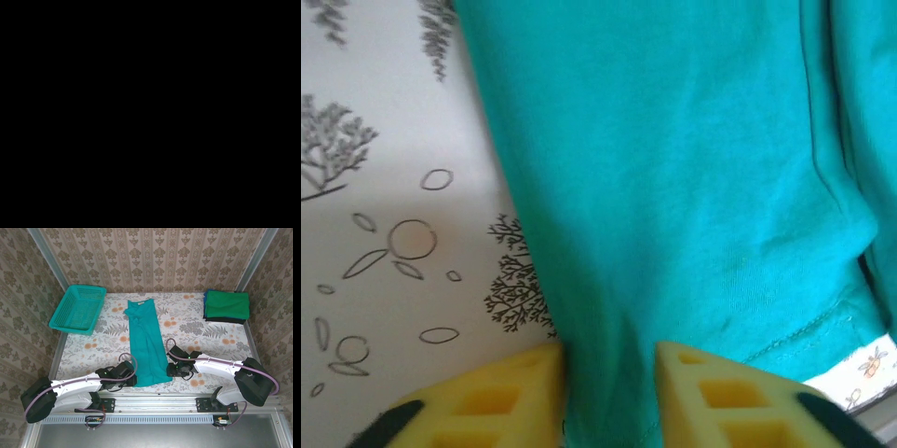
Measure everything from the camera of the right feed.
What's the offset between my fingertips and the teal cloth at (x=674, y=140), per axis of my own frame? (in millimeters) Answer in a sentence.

The move that takes the tool tip to the teal cloth at (x=674, y=140), in its own frame, is 17 millimeters to the right, 50 millimeters up and 28 millimeters forward.

